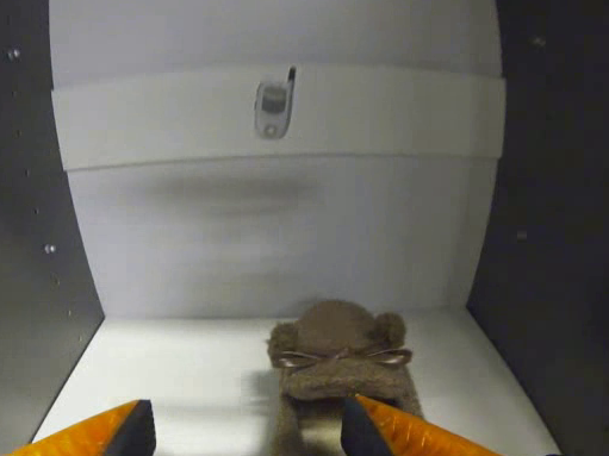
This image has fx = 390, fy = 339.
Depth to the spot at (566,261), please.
207 millimeters
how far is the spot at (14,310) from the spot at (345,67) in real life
287 millimeters
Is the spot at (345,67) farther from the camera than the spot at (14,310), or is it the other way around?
the spot at (345,67)
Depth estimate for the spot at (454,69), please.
254 millimeters
